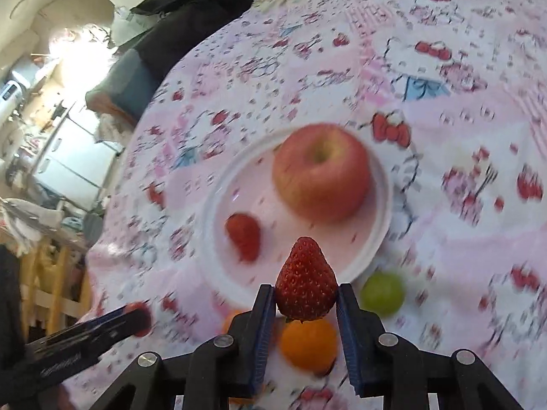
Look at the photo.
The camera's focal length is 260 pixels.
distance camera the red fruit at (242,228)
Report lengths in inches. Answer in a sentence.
The distance between the lens and the red fruit at (242,228) is 9.3 inches.
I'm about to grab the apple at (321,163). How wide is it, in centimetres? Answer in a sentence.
The real-world width of the apple at (321,163) is close to 8.0 centimetres.
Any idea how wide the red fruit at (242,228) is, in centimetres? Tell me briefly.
In reality, the red fruit at (242,228) is 3.0 centimetres wide.
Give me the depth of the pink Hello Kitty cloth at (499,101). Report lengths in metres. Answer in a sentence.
Along the camera's viewing axis, the pink Hello Kitty cloth at (499,101) is 0.180 metres out.
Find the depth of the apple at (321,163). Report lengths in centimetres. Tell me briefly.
The apple at (321,163) sits 18.8 centimetres from the camera.
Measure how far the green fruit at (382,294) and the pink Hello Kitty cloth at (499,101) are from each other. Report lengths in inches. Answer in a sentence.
The estimated distance from the pink Hello Kitty cloth at (499,101) to the green fruit at (382,294) is 8.7 inches.
